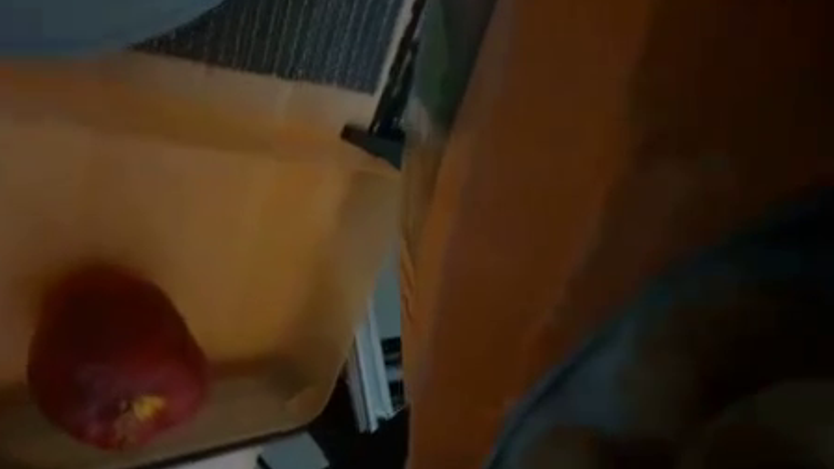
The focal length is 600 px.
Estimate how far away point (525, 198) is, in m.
0.054
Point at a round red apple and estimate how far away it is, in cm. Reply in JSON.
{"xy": [114, 365], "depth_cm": 26.6}
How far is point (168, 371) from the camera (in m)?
0.281
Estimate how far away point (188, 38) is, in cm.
27.2
